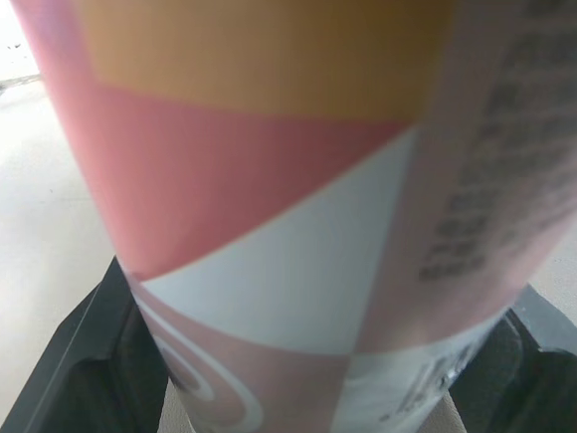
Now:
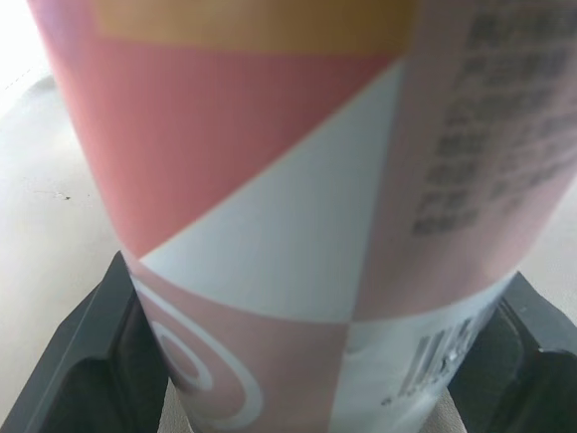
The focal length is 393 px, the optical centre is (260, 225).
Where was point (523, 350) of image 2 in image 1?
on the gripper
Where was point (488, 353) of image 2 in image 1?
on the gripper
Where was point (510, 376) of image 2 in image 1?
on the gripper
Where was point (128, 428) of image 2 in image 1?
on the gripper
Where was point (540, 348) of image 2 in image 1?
on the gripper
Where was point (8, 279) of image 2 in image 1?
out of view
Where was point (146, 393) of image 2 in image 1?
on the gripper
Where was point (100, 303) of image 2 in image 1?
on the gripper
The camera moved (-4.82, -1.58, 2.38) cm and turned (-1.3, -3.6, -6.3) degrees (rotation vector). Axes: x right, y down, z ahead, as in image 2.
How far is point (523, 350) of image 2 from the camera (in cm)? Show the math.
Match in image 1: it moves with the camera, so can't triangulate
Depth ≈ 5.7 cm
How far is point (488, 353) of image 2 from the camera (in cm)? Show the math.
Match in image 1: it moves with the camera, so can't triangulate
Depth ≈ 6.2 cm
